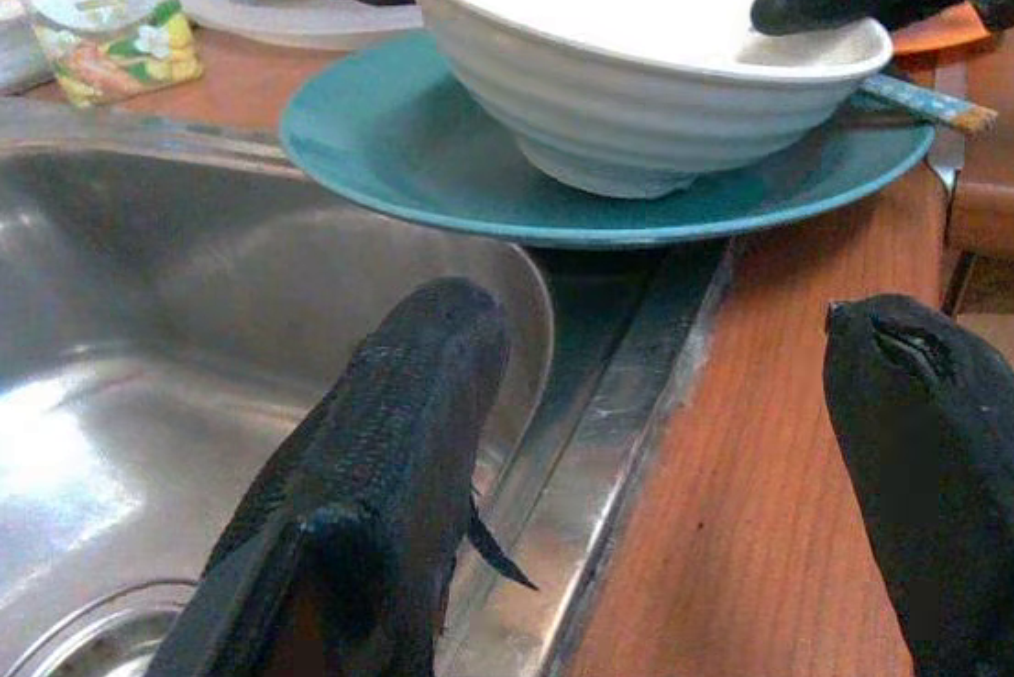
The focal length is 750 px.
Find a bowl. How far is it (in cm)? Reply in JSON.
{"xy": [686, 85], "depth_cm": 18.3}
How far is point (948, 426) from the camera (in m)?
0.070
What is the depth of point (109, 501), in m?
0.376
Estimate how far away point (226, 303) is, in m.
0.385
